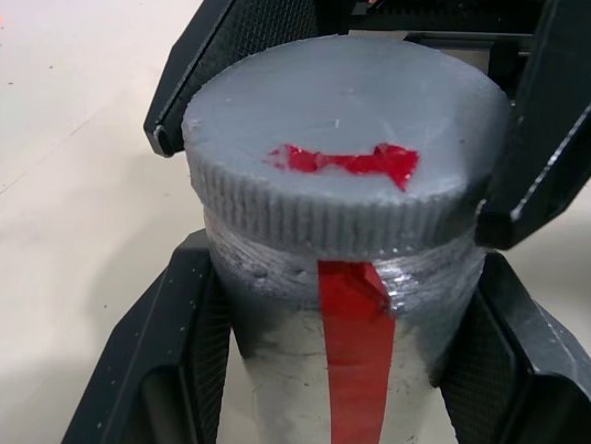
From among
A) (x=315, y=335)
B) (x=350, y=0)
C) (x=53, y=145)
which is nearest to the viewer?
(x=315, y=335)

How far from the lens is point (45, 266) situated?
0.719 ft

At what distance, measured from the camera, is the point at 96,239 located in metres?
0.235

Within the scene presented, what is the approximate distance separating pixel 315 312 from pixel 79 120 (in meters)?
0.319

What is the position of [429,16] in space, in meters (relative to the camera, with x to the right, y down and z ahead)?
(0.035, -0.054, 0.111)

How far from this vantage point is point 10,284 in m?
0.210

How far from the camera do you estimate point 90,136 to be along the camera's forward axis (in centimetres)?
30.7

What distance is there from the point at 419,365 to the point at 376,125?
37 millimetres

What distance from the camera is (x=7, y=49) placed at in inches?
16.03

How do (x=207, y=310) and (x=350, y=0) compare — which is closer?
(x=207, y=310)

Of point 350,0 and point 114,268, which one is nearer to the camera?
point 350,0

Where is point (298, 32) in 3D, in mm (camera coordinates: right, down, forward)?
(1, -43, 97)

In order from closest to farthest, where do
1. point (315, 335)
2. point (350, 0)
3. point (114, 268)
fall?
point (315, 335)
point (350, 0)
point (114, 268)

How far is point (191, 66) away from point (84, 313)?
0.165 m

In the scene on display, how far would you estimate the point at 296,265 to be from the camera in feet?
0.187

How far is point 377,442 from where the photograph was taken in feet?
0.256

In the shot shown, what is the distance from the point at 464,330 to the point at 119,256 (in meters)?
0.195

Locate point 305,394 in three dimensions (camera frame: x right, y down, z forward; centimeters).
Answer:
(0.2, 2.8, 7.1)

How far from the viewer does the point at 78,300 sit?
20.4 centimetres

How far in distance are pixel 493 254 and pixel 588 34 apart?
0.036m

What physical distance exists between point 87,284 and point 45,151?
132mm

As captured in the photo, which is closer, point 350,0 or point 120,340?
point 120,340

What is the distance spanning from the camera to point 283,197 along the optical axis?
0.053 metres
